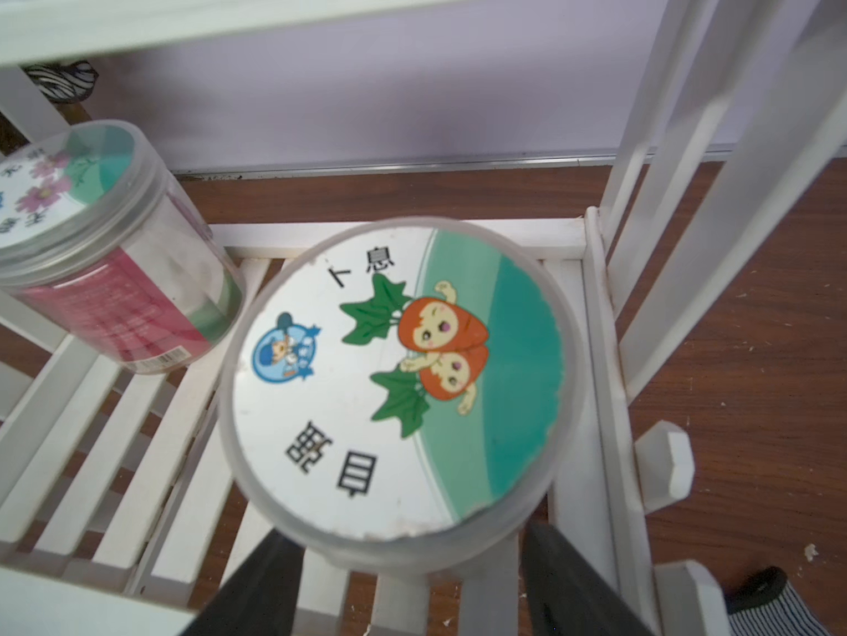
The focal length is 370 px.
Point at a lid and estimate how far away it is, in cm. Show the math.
Location: (400, 389)
Opposite edges: (322, 552), (481, 228)
Size in pixels = √((481 - 322)² + (552 - 228)²) = 361 px
True size ≈ 9.0 cm
Distance from the camera = focal length × true size / size in pixels = 370 × 9.0 / 361 = 9.2 cm
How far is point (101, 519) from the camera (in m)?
0.181
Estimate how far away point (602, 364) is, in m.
0.157
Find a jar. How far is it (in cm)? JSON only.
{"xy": [78, 225], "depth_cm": 14.5}
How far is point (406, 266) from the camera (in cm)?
11.2
